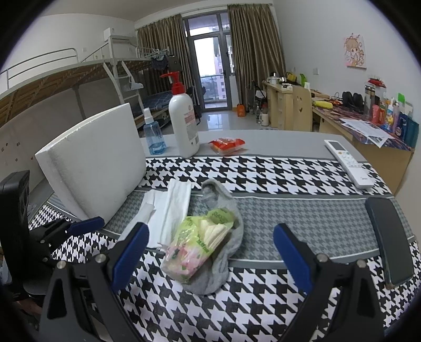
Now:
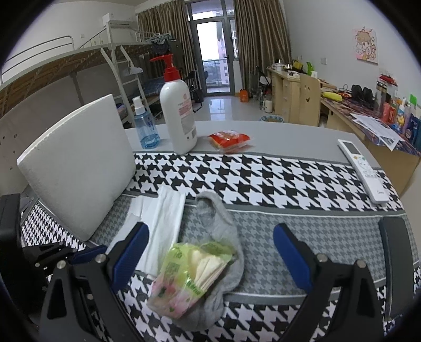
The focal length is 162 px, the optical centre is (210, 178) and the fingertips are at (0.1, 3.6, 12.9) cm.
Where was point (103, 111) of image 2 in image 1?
[121, 117]
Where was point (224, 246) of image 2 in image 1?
[227, 212]
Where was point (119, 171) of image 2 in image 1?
[133, 169]
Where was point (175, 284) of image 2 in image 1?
[187, 247]
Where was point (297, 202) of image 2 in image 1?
[287, 189]
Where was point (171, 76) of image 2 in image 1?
[177, 90]
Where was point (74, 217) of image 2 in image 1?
[92, 205]
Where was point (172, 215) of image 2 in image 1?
[180, 201]
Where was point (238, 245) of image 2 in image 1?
[238, 214]
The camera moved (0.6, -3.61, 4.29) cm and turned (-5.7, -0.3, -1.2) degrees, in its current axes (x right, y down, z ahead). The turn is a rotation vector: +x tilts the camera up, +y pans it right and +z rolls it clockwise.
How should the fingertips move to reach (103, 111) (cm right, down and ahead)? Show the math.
Match in image 1: (121, 117)
Lens distortion: too large to triangulate
Depth by eye: about 17.9 cm
Right of the camera: about -15.2 cm
Down from the camera: about -9.6 cm
From the fingertips = (right, down, depth) - fingertips = (-15.2, -9.6, 17.9) - (0.1, 3.6, 12.9) = (-15.3, -13.2, 5.0) cm
Between the fingers? no
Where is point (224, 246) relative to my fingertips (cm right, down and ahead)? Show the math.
Match in image 1: (227, 212)
Lens distortion: small
With the camera's turn undone = (227, 212) rotated by (5.7, 0.3, 1.2) degrees = (227, 196)
Disparity in y = 196 - 246 = -50 px
Pixels from centre = 196 - 178 = 18 px
Depth = (focal length * move down - pixels from centre * move ahead) / disparity = (162 * (-3.61) - 18 * 4.29) / (-50) = (-584.82 - 77.22) / (-50) = -662.04 / (-50) = 13.2 cm
Right of the camera: about 1.3 cm
Down from the camera: about 5.9 cm
From the fingertips = (right, down, depth) - fingertips = (1.3, 5.9, 13.2) - (0.1, 3.6, 12.9) = (1.2, 2.3, 0.3) cm
Between the fingers? no
